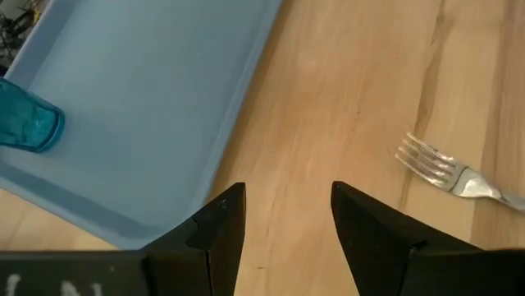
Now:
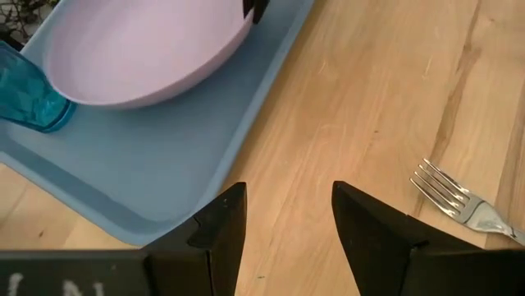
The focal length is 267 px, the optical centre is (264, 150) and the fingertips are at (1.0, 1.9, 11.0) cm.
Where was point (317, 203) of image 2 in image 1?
[308, 188]
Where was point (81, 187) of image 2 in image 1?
[79, 202]
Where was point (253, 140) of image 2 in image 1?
[240, 135]
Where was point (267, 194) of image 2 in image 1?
[259, 186]
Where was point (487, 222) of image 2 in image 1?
[474, 186]
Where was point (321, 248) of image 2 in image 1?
[316, 234]
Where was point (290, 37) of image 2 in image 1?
[265, 29]
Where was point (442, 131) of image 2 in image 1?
[423, 105]
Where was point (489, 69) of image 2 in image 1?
[463, 38]
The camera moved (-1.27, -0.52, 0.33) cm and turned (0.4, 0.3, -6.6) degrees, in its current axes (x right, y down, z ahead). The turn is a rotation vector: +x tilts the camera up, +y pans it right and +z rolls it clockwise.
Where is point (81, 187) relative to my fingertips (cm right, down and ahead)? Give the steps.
Same point in image 1: (79, 202)
Lens distortion: small
Without the rotation = (79, 202) rotated by (-0.4, -0.3, 6.6) degrees = (72, 182)
Disparity in x = 72 − 81 = -9 px, too small to triangulate
Estimated depth ≈ 27.8 cm
Right of the camera ≈ -19.3 cm
Down from the camera ≈ 3.9 cm
Offset = (right, down, depth) − fingertips = (-19.3, 3.9, 27.8) − (1.0, 1.9, 11.0) = (-20.3, 2.0, 16.8) cm
Between the fingers? no
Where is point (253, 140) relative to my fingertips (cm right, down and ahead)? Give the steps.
Same point in image 1: (240, 135)
Lens distortion: small
Without the rotation = (240, 135) rotated by (-0.4, -0.3, 6.6) degrees = (240, 134)
Disparity in x = 240 − 253 = -13 px
Pixels from centre = 240 − 264 = -24 px
Depth = (focal length × move right − pixels from centre × move ahead) / disparity = (267 × (-1.27) − (-24) × 0.33) / (-13) = (-339.09 − (-7.92)) / (-13) = -331.17 / (-13) = 25.5 cm
Right of the camera = (x − centre x) × depth / focal length = (253 − 264) × 25.5 / 267 = -1.1 cm
Down from the camera = (y − centre y) × depth / focal length = (140 − 150) × 25.5 / 267 = -1.0 cm
Offset = (right, down, depth) − fingertips = (-1.1, -1.0, 25.5) − (1.0, 1.9, 11.0) = (-2.1, -2.9, 14.5) cm
Between the fingers? no
